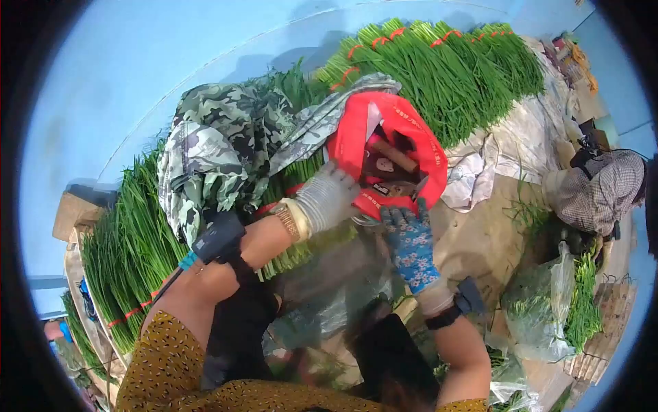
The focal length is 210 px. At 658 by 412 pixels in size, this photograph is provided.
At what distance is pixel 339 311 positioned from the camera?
661mm

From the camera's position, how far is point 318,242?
2.299ft

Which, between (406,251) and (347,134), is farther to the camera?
(347,134)

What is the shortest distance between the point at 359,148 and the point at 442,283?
30.7 cm

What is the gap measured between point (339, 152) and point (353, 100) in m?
0.115

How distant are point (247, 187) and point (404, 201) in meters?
0.303

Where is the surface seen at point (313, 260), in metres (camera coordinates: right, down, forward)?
(-0.098, 0.184, 0.692)

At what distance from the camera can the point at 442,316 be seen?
11.24 inches

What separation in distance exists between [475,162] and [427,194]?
555 millimetres

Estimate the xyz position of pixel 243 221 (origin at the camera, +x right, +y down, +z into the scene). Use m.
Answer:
(-0.193, 0.029, 0.380)

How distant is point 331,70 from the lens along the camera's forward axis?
2.185ft

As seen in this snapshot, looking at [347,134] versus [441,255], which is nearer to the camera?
[347,134]

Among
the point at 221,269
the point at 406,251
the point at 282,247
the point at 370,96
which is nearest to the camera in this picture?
the point at 221,269

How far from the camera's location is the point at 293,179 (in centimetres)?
42.2

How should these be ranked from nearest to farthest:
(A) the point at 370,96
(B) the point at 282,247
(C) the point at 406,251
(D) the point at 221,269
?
(D) the point at 221,269 < (B) the point at 282,247 < (C) the point at 406,251 < (A) the point at 370,96

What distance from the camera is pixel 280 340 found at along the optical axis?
0.625m

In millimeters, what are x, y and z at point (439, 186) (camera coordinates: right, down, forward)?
(186, -38, 376)

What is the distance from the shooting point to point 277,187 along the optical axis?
41.2cm

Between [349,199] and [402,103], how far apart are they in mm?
246

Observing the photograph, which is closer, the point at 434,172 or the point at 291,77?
the point at 434,172

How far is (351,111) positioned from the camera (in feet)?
1.334

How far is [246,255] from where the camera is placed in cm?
25.2

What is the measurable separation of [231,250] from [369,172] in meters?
0.355
